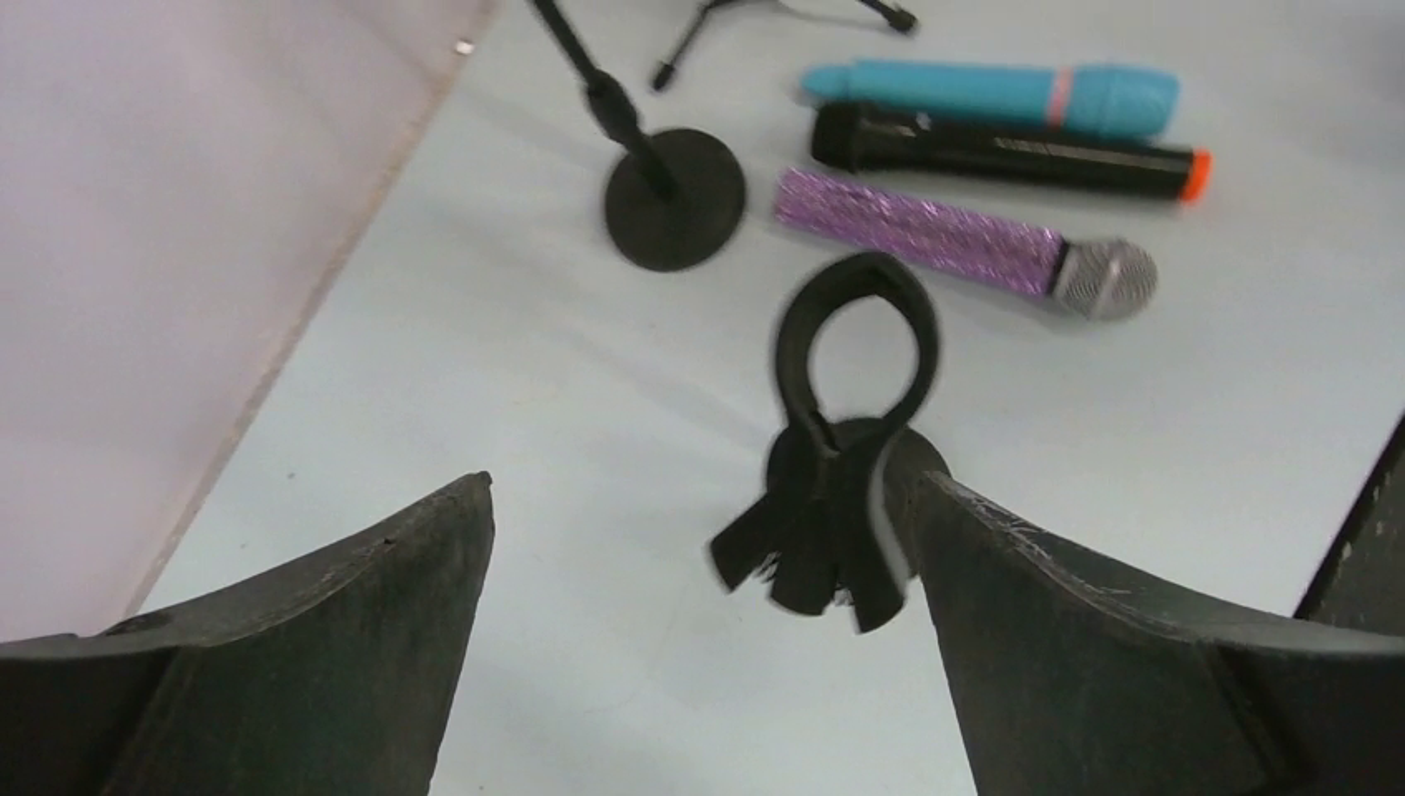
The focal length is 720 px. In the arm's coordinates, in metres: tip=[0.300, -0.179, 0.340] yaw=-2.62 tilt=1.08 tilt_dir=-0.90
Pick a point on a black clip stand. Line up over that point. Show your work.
Black clip stand: at (822, 538)
Where the gripper would land: (745, 501)
Error right in the picture ≈ 0.020 m
Error up in the picture ≈ -0.010 m
Picture right, in the arm's axes = (cos(yaw), sin(yaw)) = (cos(-2.62), sin(-2.62)) = (-0.867, -0.498)
Picture up, in the arm's axes = (-sin(yaw), cos(yaw)) = (0.498, -0.867)
Move = error right * picture right + error up * picture up = 0.020 * (-0.867, -0.498) + (-0.010) * (0.498, -0.867) = (-0.022, -0.001) m
Target = tip + move = (0.300, -0.179) + (-0.022, -0.001) = (0.278, -0.180) m
Length of the move = sqrt((-0.022)^2 + (-0.001)^2) = 0.022 m
Lined up before moving (within 0.02 m)? 0.022 >= 0.02, so no
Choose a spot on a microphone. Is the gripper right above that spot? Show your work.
Microphone: at (1095, 274)
Where the gripper would land: (745, 501)
Error right in the picture ≈ 0.156 m
Error up in the picture ≈ 0.140 m
Picture right, in the arm's axes = (cos(yaw), sin(yaw)) = (cos(-2.62), sin(-2.62)) = (-0.867, -0.498)
Picture up, in the arm's axes = (-sin(yaw), cos(yaw)) = (0.498, -0.867)
Move = error right * picture right + error up * picture up = 0.156 * (-0.867, -0.498) + 0.140 * (0.498, -0.867) = (-0.066, -0.199) m
Target = tip + move = (0.300, -0.179) + (-0.066, -0.199) = (0.234, -0.378) m
Length of the move = sqrt((-0.066)^2 + (-0.199)^2) = 0.210 m
Lined up (within 0.02 m)? 0.210 >= 0.02, so no
